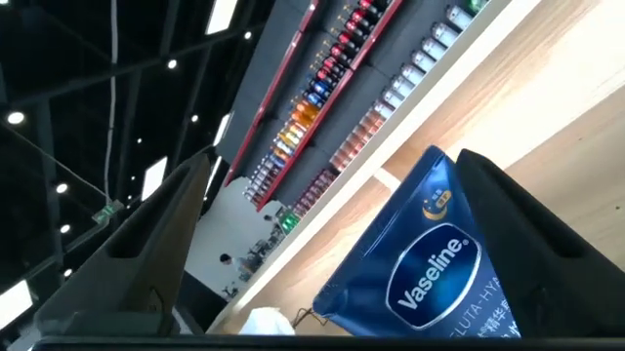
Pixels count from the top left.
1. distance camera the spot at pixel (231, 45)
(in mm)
4710 millimeters
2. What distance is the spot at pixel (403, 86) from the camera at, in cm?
189 centimeters
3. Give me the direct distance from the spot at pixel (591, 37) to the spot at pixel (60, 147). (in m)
4.43 meters
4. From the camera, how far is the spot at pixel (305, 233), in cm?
61 centimeters
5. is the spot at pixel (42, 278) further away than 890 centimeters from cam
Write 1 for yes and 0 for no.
0
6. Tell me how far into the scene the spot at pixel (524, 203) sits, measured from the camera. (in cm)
9 centimeters
